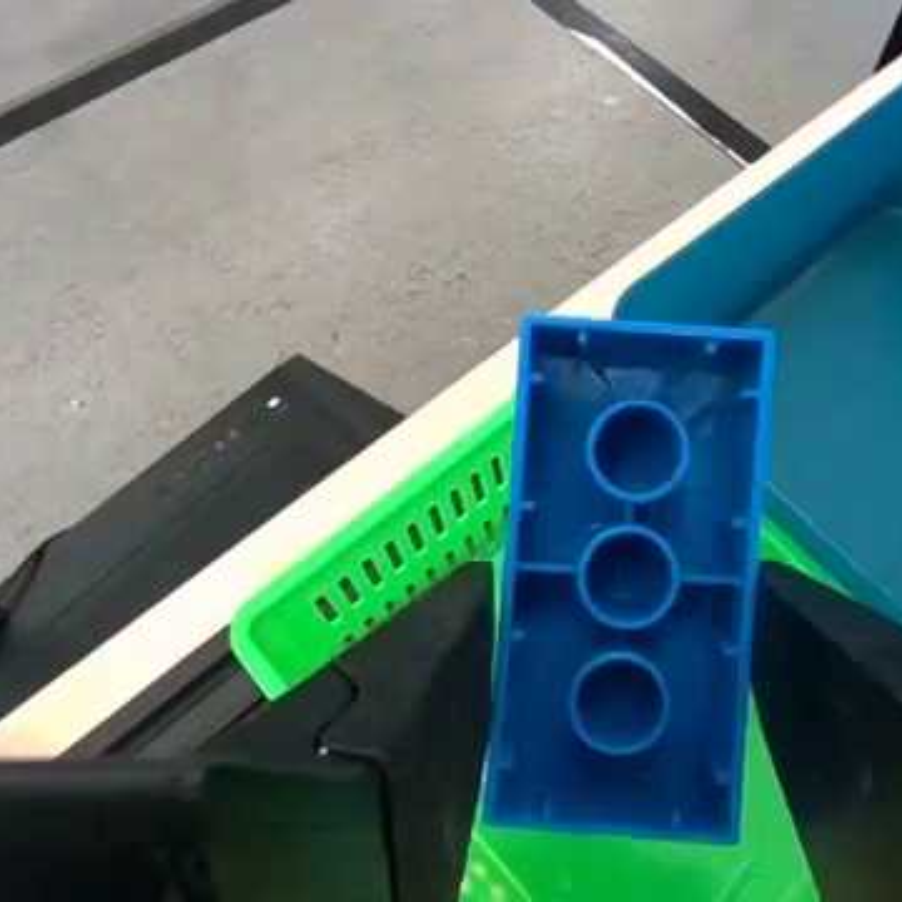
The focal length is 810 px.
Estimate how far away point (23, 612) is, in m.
0.578
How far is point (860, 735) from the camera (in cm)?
7.4
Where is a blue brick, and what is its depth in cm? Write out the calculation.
Position in the image: (642, 392)
Edge pixels: (610, 834), (649, 324)
Span in pixels = sqrt((649 - 610)^2 + (834 - 324)^2) = 511 px
Real span ≈ 6.4 cm
Distance = focal length * real span / span in pixels = 810 * 6.4 / 511 = 10.1 cm
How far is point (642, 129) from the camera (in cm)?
155.5
